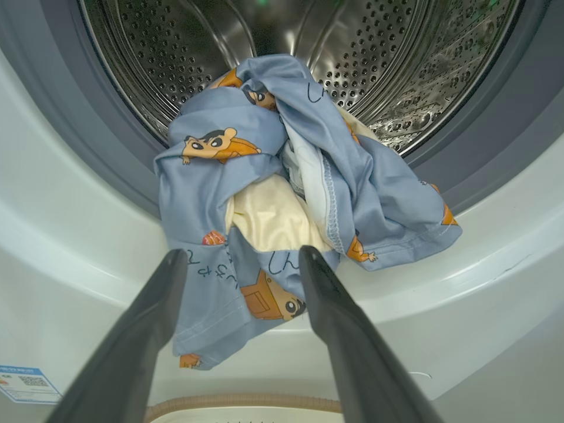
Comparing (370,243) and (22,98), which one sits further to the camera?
(370,243)

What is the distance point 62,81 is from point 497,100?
0.806ft

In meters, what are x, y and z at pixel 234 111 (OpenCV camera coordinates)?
(-0.029, -0.061, 0.173)

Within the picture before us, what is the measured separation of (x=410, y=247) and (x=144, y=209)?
0.547 feet

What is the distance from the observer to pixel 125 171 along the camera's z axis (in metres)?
0.150

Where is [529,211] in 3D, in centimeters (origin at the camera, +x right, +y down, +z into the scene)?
(17.3, 0.0, 21.6)

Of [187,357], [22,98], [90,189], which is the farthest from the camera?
[187,357]

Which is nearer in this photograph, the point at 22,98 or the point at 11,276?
the point at 22,98

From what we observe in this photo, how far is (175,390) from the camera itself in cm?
28.3

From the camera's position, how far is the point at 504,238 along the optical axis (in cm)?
22.8

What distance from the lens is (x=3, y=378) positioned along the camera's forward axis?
25.3 cm

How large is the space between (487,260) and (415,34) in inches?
11.94

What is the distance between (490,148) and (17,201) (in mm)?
285

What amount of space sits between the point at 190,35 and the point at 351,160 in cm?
31.0

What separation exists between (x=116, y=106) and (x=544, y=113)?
244 millimetres

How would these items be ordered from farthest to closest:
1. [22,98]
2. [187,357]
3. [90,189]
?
[187,357]
[90,189]
[22,98]

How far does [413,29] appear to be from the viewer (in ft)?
1.242

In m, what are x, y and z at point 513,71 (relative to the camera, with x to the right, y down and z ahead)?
(0.142, -0.086, 0.184)

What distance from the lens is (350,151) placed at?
18.3 cm

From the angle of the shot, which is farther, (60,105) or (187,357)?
(187,357)

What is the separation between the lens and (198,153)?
16.1cm

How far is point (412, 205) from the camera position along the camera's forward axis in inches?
7.21

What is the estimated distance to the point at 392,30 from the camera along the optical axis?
38.6 cm
